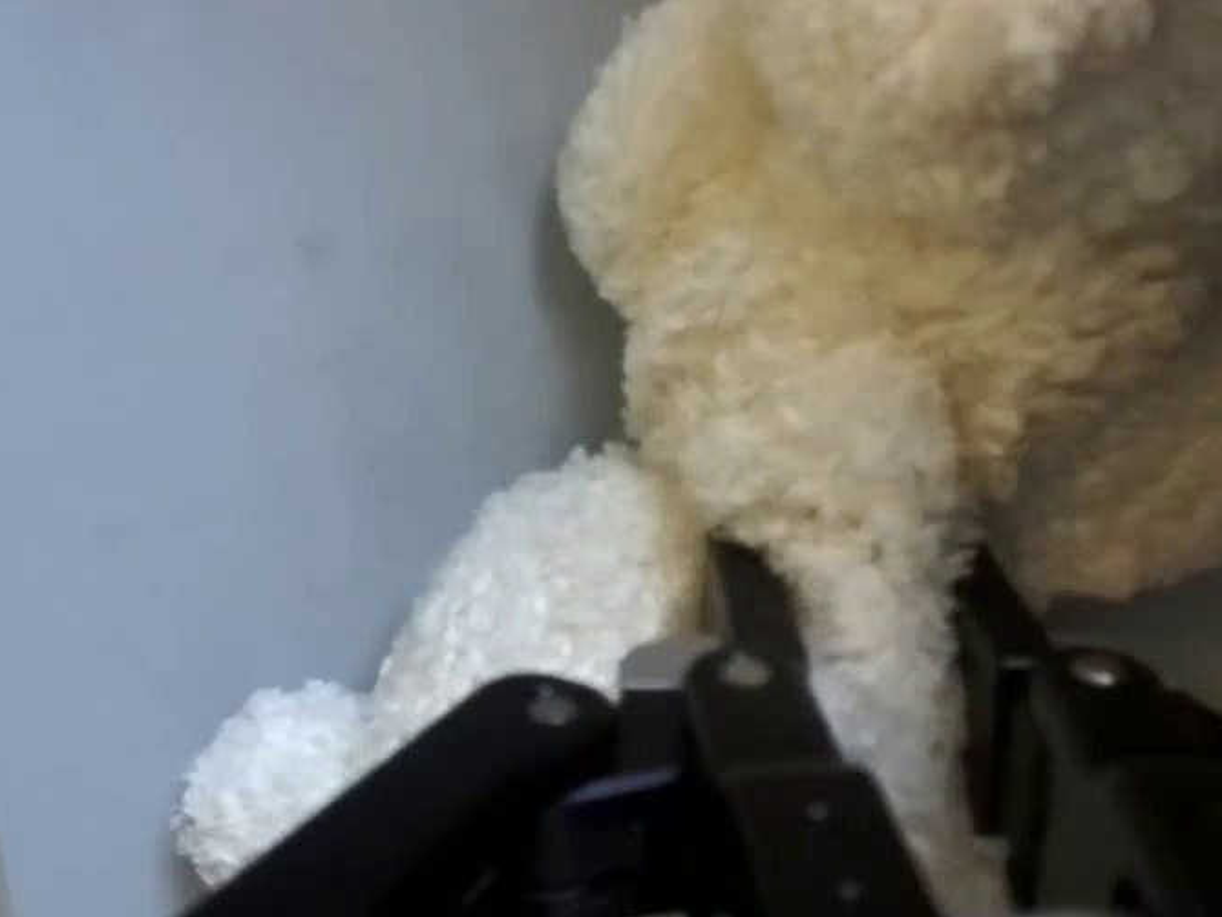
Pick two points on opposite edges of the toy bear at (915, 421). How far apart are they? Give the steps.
Actual size: about 9.6 cm
Edges: (560, 215), (1184, 578)
Size in the image = sqrt((1184 - 560)^2 + (578 - 215)^2) = 722 px
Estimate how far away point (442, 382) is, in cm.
20.1
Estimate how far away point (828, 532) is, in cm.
15.4
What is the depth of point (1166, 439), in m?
0.168
